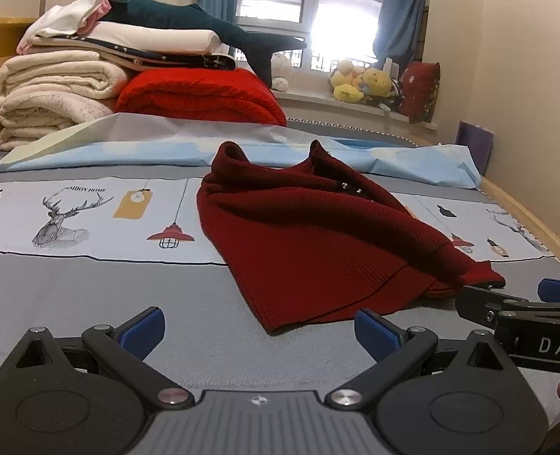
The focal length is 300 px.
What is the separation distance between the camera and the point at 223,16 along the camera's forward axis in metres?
1.56

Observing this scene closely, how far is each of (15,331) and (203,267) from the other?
0.29 m

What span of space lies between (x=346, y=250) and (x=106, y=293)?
350 mm

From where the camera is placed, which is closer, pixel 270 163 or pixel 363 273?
pixel 363 273

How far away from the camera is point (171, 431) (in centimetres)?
4.6

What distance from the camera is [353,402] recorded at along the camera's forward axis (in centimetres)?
5.7

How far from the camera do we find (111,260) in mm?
394

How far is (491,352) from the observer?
74 millimetres

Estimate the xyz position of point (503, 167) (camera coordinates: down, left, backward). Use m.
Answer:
(-0.326, -1.176, -1.200)

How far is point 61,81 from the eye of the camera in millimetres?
726

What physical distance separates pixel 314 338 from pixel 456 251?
0.24m

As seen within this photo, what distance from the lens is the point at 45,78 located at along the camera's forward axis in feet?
2.30

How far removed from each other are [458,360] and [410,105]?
1.70m

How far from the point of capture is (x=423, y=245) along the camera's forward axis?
389 mm

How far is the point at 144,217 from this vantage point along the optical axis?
20.04 inches

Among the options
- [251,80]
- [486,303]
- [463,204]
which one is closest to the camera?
[486,303]

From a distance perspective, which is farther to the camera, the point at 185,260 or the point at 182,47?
the point at 182,47

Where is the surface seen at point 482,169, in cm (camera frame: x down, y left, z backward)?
(-32.6, -110.6, -131.7)

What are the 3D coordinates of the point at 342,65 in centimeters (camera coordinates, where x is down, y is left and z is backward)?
(-92.5, -36.8, -149.1)

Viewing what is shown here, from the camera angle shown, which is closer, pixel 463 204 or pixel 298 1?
pixel 463 204

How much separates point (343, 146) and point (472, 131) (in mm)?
847

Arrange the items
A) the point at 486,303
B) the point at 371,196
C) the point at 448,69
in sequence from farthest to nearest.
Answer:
the point at 448,69, the point at 371,196, the point at 486,303

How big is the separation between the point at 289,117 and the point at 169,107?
729 mm
